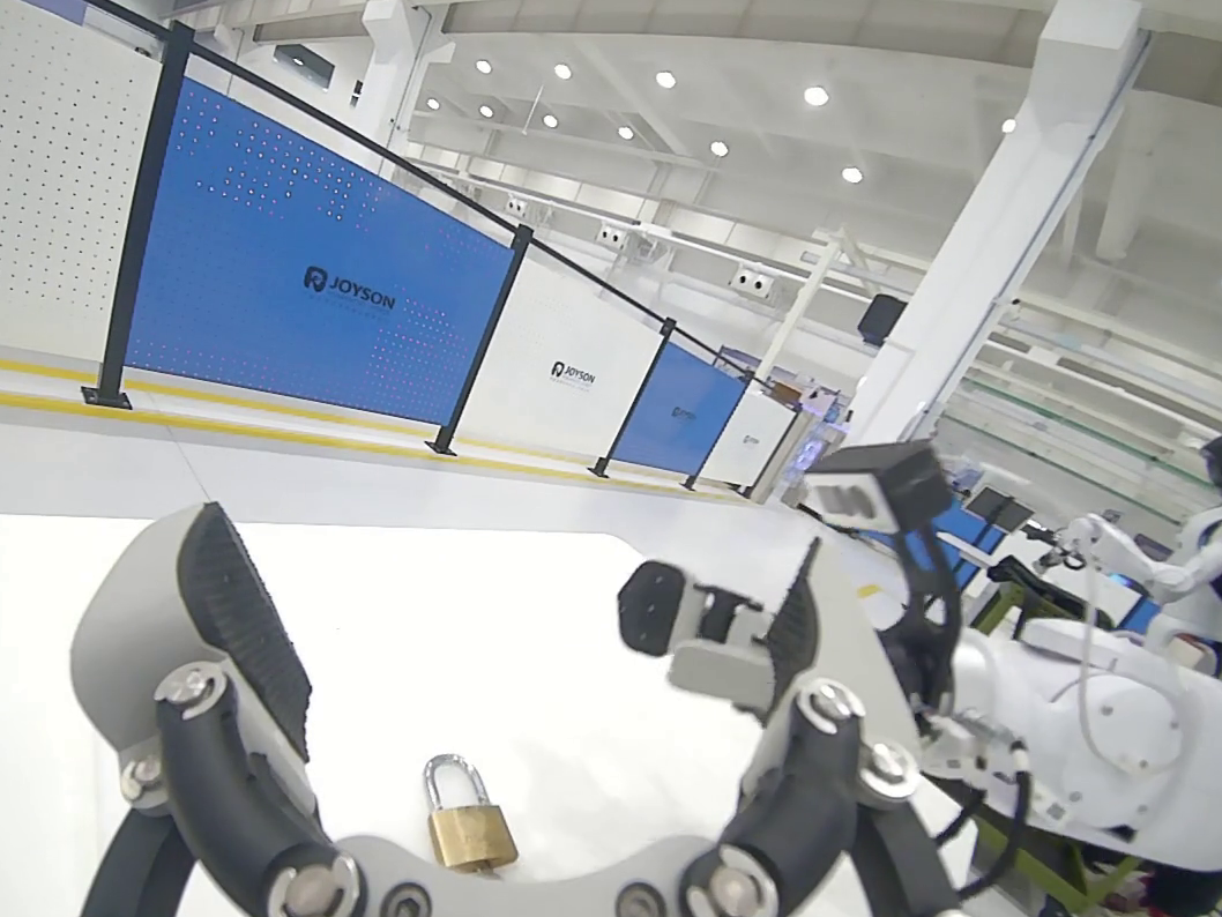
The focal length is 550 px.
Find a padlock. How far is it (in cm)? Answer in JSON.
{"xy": [469, 821], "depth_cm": 30.5}
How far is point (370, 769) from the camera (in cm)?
33.0
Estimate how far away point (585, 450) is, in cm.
378.8
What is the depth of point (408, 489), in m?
2.243
